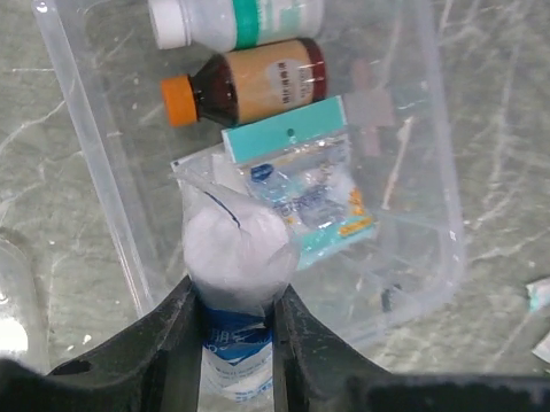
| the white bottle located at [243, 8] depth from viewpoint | 10.0in. |
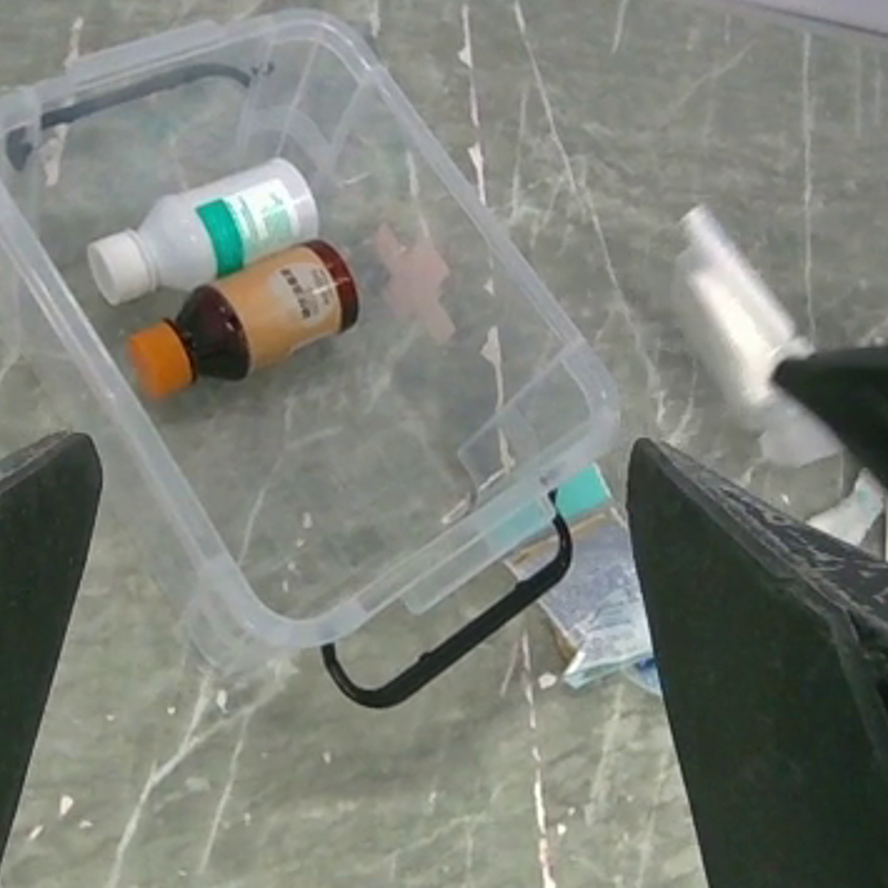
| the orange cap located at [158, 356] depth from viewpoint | 15.9in. |
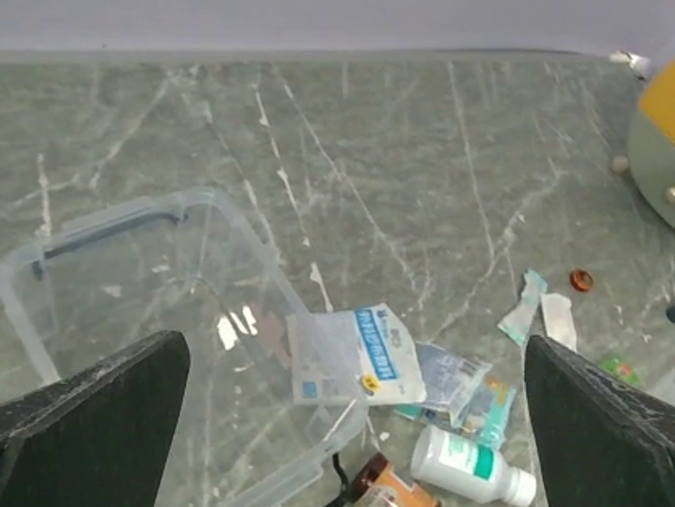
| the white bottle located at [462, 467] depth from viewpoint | 19.6in. |
